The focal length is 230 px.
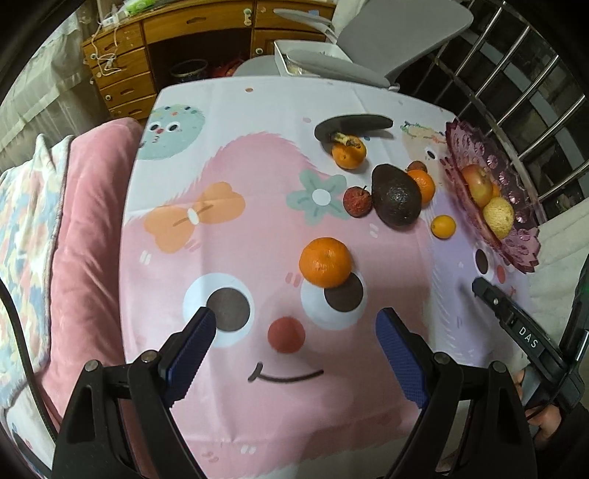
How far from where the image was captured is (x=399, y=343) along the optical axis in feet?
0.28

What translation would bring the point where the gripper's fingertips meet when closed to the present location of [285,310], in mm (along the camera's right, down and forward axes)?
(-7, 21, 74)

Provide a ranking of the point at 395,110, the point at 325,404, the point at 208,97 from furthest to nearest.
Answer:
the point at 395,110
the point at 208,97
the point at 325,404

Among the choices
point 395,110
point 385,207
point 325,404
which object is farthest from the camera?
point 395,110

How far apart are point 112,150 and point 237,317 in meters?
0.52

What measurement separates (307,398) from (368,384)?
63 millimetres

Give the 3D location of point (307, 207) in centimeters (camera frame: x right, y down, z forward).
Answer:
(1.5, -4.5, 23.9)

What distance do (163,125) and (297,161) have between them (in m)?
0.20

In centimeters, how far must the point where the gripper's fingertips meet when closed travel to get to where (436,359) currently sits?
8.4

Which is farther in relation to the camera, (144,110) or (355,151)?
(144,110)

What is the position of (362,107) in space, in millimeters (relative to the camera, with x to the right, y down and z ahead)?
(117, -243, 317)

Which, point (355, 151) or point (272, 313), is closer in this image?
point (272, 313)

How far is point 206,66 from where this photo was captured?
0.94 metres

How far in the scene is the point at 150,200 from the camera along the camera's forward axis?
0.707 ft

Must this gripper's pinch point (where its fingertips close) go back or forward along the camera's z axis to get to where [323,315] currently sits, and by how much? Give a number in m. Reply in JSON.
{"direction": "forward", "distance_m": 0.077}

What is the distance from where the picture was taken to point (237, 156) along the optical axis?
9.75 inches

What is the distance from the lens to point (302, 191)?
0.24m

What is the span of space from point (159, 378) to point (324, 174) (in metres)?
0.25

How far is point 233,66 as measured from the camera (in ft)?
3.19

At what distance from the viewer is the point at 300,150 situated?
263 millimetres

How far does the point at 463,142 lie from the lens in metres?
0.28

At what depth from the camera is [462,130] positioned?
270 millimetres

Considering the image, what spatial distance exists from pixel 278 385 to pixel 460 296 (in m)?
0.25

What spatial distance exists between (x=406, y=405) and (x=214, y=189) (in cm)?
32.5

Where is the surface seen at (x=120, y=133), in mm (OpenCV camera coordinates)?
(-438, -294, 392)

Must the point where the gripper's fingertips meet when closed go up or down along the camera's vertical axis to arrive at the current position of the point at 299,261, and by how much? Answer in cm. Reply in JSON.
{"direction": "up", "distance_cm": 2.4}

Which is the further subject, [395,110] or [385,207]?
[395,110]
